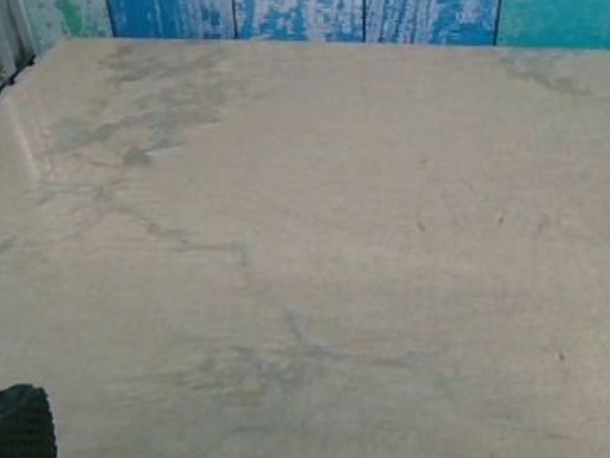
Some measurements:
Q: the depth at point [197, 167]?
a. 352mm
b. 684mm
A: a. 352mm
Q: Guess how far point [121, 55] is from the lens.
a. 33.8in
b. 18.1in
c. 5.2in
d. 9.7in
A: b. 18.1in
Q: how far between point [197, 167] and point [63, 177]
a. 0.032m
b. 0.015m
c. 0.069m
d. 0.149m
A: c. 0.069m
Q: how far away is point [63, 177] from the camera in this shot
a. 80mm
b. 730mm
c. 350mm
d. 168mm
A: c. 350mm
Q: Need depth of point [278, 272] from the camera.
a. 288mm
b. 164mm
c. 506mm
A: a. 288mm
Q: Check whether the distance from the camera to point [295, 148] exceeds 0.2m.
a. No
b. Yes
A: b. Yes
